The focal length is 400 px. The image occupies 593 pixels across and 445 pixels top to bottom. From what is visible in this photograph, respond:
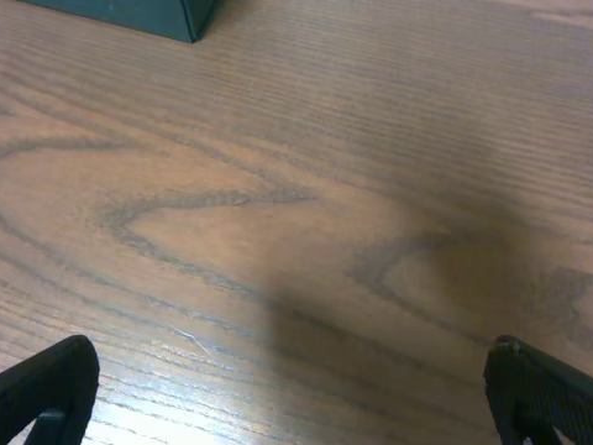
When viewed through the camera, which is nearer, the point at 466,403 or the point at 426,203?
the point at 466,403

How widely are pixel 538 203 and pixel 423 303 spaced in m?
0.09

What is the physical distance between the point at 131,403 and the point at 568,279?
227 millimetres

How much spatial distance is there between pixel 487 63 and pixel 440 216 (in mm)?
118

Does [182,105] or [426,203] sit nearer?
[426,203]

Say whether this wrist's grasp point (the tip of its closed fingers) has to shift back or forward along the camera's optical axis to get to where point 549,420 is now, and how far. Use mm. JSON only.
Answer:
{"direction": "back", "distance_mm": 22}

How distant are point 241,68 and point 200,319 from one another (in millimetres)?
159

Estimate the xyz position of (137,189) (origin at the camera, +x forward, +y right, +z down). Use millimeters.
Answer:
(224, -90, -19)

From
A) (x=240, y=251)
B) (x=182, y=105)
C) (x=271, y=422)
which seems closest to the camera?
(x=271, y=422)

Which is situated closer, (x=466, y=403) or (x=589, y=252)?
(x=466, y=403)

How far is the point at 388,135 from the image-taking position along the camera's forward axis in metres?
0.24

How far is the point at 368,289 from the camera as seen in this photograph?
0.21 metres

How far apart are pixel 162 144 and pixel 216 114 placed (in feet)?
0.12

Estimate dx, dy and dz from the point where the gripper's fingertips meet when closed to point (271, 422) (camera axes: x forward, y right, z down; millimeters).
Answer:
(88, -10, 57)

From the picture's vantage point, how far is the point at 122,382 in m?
0.19

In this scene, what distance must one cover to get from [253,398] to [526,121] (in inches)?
8.81

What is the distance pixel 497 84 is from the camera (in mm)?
256

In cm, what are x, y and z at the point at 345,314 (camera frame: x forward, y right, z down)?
(20.2, 2.4, 4.6)

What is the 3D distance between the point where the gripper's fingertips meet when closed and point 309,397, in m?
0.10

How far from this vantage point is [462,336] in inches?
7.82

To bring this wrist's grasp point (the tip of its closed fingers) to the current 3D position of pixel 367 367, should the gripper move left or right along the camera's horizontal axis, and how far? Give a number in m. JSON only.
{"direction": "right", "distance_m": 0.036}

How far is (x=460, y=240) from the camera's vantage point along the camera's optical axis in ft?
0.71

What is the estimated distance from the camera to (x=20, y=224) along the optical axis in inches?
8.46

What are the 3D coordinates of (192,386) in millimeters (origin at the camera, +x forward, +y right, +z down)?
(188, -49, 77)

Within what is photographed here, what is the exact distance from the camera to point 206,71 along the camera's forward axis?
25.6cm

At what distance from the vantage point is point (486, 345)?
0.648ft

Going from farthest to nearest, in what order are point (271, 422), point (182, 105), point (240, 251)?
point (182, 105)
point (240, 251)
point (271, 422)
